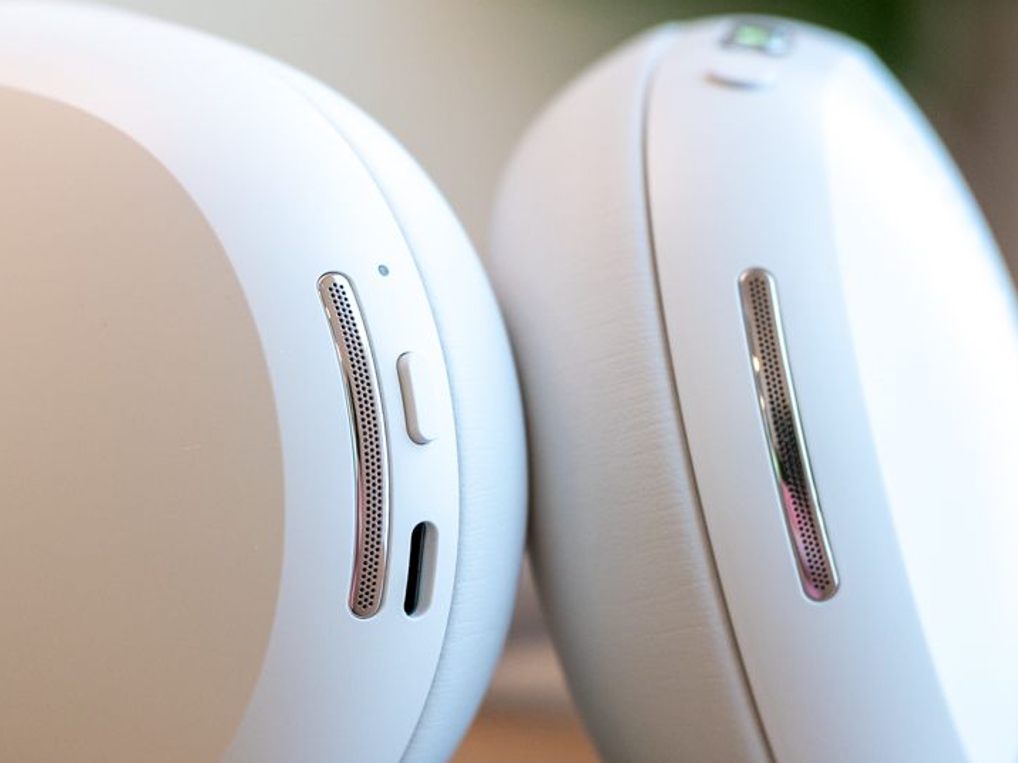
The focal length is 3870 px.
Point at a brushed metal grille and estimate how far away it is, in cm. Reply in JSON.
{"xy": [363, 446], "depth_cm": 39.3}
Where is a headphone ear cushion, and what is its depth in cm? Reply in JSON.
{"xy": [632, 494], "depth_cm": 40.0}
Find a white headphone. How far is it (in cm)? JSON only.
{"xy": [312, 453], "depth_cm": 39.1}
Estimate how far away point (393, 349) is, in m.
0.395
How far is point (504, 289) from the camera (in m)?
0.418
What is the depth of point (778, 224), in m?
0.404
